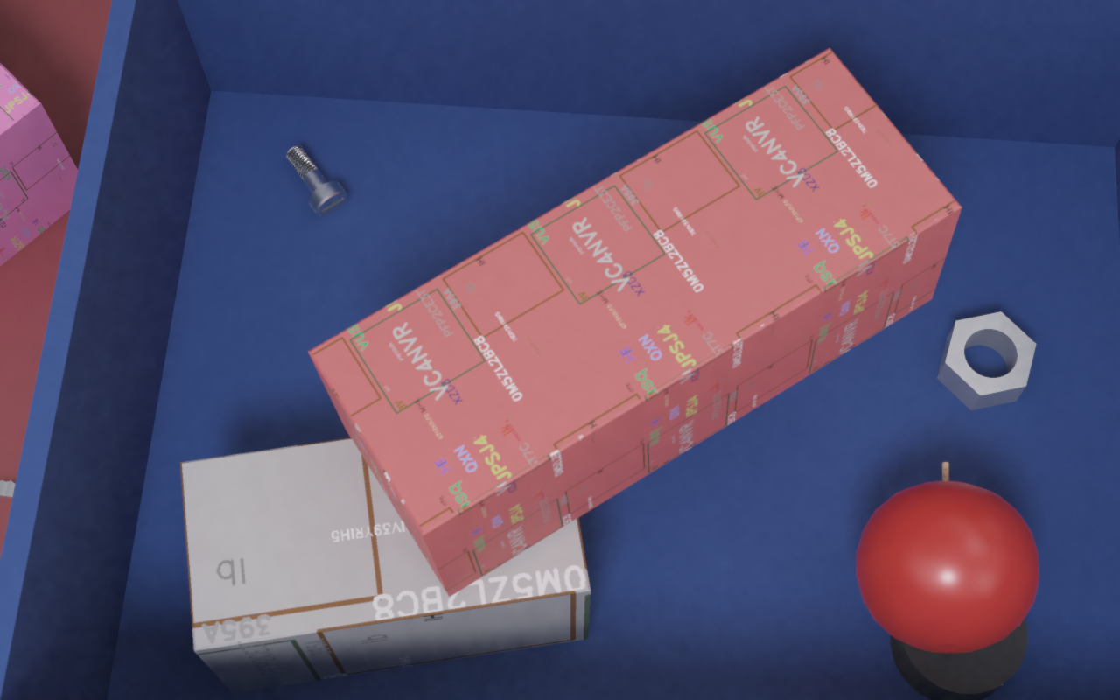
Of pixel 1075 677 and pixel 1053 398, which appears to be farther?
pixel 1053 398

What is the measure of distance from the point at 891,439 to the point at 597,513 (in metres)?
0.119

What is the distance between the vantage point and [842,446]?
685mm

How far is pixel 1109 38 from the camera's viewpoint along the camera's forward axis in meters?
0.659

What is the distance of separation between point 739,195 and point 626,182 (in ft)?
0.121

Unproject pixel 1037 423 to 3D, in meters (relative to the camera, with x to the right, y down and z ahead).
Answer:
(0.188, 0.029, 0.688)

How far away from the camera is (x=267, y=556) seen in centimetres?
59.2

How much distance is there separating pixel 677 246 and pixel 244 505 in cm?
17.5

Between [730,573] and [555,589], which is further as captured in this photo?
[730,573]

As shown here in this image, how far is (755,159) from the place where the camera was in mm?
565

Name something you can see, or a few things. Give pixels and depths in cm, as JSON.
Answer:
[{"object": "nut", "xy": [997, 339], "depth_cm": 69.1}, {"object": "box", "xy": [639, 318], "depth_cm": 54.5}]

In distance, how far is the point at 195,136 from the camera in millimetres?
725

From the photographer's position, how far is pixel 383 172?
0.731m

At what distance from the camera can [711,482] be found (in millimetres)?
679

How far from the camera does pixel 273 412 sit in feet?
2.267

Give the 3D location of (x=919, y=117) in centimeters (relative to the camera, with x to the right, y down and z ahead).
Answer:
(14.9, -9.6, 72.3)

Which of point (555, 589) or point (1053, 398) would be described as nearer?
point (555, 589)

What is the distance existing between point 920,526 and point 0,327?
14.76 inches
